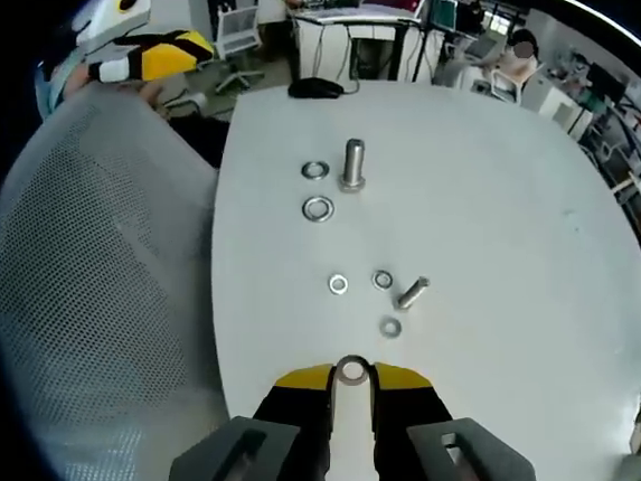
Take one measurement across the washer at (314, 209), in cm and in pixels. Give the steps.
Actual size ~ 3.5 cm
Edge pixels: (302, 209), (333, 209)
Apparent size = 333 - 302 = 31 px
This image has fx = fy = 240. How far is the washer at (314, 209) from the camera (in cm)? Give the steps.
Distance = focal length * actual size / apparent size = 240 * 3.5 / 31 = 27.1 cm
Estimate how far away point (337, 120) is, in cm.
34.8
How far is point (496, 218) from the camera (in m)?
0.276
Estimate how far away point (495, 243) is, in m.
0.257
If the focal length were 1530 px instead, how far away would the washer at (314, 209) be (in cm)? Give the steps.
Distance = focal length * actual size / apparent size = 1530 * 3.5 / 31 = 172.7 cm
